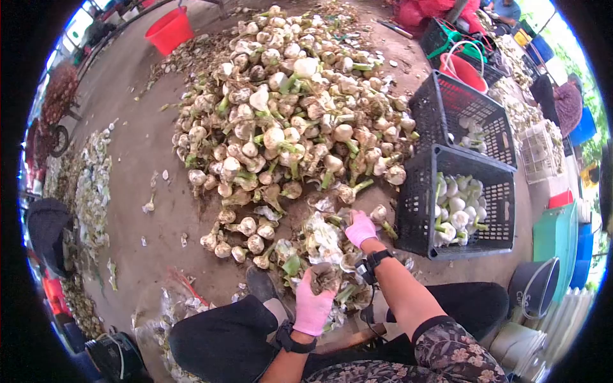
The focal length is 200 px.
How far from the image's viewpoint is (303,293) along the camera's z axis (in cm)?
31.0

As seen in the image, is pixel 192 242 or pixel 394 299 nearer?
pixel 394 299

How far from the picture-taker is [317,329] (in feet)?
0.86

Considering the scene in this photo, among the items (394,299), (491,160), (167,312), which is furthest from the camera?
(167,312)

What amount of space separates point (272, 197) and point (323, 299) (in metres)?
0.36

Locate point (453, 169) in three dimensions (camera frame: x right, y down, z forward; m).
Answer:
(0.487, -0.070, 0.576)

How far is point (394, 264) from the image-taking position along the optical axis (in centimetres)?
36.6

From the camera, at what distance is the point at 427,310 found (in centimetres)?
24.8

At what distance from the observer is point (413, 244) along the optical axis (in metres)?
0.49

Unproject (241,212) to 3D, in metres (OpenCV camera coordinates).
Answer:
(-0.255, 0.079, 0.620)

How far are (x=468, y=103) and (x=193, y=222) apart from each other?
3.896ft

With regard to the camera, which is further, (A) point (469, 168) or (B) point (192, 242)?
(B) point (192, 242)

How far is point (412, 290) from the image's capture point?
0.949 feet

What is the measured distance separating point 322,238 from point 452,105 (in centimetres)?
75.1

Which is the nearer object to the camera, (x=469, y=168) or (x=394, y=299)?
(x=394, y=299)

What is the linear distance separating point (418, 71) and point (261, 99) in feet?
2.62

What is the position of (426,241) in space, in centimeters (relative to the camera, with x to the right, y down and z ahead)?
(27.0, 13.2, 42.3)

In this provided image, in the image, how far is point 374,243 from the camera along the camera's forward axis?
44.2cm

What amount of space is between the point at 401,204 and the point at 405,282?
347 millimetres

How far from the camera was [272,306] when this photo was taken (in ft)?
1.62

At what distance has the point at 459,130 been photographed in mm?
681

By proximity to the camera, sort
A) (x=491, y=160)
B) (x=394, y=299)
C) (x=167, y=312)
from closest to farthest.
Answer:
(x=394, y=299) → (x=491, y=160) → (x=167, y=312)

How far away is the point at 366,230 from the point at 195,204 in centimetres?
58.4
